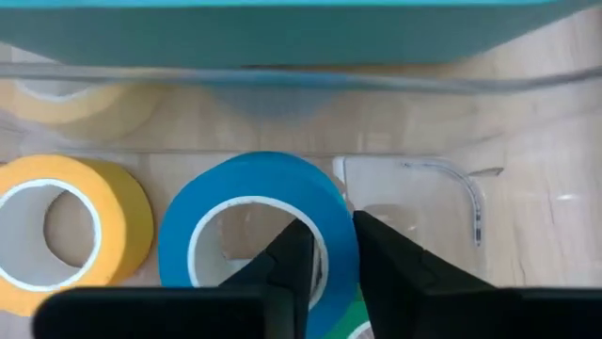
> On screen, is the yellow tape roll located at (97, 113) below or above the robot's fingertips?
above
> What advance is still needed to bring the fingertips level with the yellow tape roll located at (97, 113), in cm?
roughly 5.1 cm
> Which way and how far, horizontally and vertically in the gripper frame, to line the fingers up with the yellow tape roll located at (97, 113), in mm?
left by 111 mm; up by 30 mm
